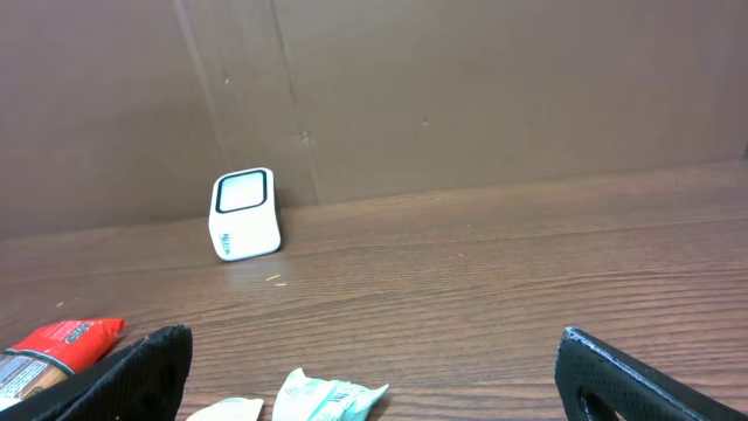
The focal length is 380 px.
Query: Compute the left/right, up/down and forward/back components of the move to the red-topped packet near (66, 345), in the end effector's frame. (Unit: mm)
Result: left: 292 / down: 196 / forward: 198
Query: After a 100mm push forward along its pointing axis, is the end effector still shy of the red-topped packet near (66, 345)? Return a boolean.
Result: true
